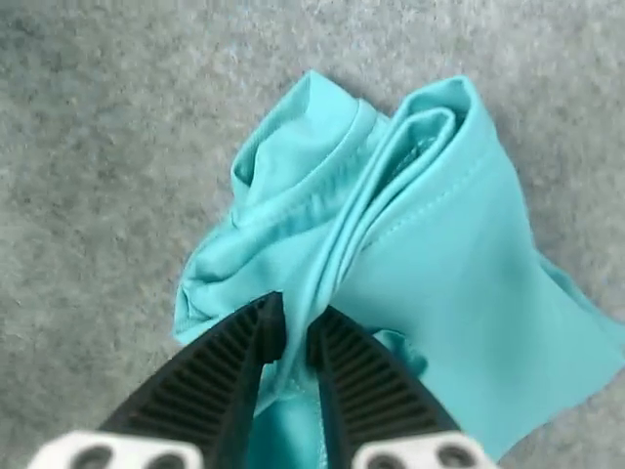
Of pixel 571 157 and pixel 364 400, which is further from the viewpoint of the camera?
pixel 571 157

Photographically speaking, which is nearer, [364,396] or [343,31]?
[364,396]

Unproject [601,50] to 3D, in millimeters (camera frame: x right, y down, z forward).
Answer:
(114, -75, 179)

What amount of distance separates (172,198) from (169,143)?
0.074 ft

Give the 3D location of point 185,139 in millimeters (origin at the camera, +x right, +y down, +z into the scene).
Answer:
(-55, -39, 178)

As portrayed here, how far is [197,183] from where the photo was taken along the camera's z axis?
0.183 m

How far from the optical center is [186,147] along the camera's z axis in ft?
0.587

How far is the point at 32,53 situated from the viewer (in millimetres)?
167

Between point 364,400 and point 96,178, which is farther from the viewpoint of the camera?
point 96,178

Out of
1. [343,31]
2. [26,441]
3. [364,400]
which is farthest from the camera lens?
[26,441]

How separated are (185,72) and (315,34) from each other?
53mm

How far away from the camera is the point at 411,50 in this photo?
0.176m

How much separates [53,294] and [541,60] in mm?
226

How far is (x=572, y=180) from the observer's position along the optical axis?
192 millimetres

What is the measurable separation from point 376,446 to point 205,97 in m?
0.146

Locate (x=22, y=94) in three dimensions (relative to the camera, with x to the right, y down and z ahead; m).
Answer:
(-0.116, -0.055, 0.171)

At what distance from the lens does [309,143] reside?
6.07 inches

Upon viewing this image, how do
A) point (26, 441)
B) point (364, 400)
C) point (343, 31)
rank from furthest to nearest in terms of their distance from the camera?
point (26, 441) > point (343, 31) > point (364, 400)

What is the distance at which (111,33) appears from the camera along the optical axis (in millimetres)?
167

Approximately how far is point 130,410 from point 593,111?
20.0cm

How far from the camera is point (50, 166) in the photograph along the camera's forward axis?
0.583ft

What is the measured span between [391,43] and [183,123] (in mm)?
89

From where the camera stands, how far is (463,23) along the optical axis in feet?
0.573
